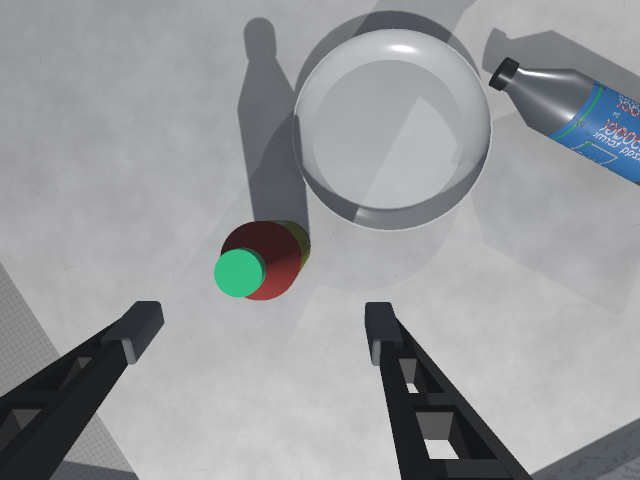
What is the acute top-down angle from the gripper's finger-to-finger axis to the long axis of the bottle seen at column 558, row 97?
28°
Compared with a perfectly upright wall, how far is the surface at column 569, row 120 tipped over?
45°
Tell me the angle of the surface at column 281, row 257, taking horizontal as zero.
65°
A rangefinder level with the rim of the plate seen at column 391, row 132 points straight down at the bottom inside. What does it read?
2 centimeters
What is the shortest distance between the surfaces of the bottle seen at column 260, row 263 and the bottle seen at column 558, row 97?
25 centimeters
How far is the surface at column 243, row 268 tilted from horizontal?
0°
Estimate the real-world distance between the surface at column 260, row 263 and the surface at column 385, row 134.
26 centimeters
